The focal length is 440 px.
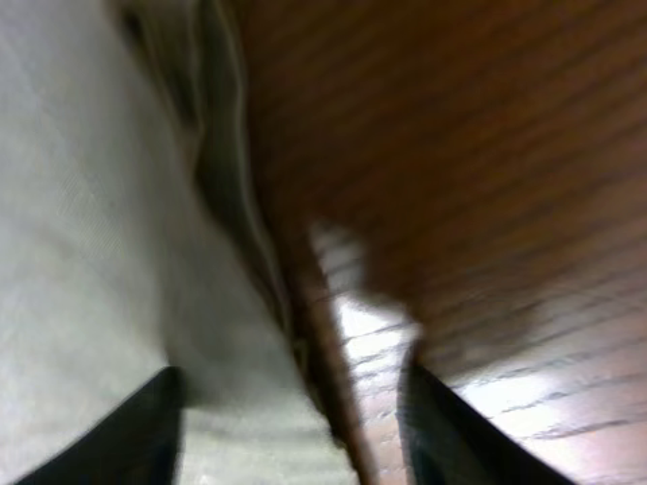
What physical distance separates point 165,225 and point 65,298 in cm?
3.8

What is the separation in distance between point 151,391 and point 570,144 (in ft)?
0.273

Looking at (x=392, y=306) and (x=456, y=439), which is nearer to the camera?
(x=456, y=439)

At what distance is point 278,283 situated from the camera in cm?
8.9

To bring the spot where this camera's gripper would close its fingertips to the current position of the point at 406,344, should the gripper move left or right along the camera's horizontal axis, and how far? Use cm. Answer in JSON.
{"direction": "right", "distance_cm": 2.5}

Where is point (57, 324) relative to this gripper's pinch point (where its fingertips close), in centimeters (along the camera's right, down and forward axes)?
(-6.0, -1.4, 1.1)

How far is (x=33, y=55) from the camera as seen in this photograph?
7.3cm

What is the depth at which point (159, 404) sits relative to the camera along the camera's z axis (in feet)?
0.259

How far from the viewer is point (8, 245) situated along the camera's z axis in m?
0.096

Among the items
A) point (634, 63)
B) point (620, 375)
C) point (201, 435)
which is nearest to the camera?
point (634, 63)

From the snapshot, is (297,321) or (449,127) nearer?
(449,127)

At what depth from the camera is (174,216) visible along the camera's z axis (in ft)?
0.278

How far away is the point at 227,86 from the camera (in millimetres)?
74

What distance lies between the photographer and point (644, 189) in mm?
71

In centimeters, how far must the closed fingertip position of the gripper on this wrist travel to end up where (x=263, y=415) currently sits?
1.4

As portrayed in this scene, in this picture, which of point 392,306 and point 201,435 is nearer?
point 392,306

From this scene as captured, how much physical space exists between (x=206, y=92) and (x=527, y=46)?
0.051 meters

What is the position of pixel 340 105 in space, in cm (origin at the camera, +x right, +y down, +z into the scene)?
(0.3, -2.3, 7.4)

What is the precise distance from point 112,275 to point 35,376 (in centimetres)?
5.2

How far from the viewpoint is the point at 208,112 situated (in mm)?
76

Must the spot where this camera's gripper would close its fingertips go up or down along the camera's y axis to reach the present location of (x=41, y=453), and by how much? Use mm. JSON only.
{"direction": "down", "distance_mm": 34}

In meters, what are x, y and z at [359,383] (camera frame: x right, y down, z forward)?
(0.008, 0.031, 0.099)

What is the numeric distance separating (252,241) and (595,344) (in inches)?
2.62

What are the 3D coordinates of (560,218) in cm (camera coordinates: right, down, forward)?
(3.9, -0.4, 7.6)

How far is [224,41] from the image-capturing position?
71mm

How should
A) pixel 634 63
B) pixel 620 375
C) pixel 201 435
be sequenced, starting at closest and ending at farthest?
1. pixel 634 63
2. pixel 620 375
3. pixel 201 435

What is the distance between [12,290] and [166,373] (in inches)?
1.99
